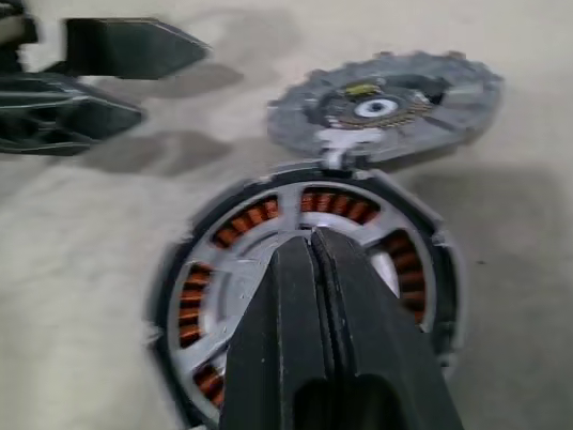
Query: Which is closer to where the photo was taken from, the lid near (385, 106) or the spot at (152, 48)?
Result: lid near (385, 106)
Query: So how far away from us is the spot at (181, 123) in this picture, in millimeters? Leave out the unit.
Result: 220
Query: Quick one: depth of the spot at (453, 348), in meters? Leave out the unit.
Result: 0.099
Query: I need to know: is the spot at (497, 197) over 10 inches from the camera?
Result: No.
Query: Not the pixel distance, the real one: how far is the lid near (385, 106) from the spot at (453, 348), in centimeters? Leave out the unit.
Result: 10.4
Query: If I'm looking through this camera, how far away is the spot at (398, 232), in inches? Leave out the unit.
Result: 4.7
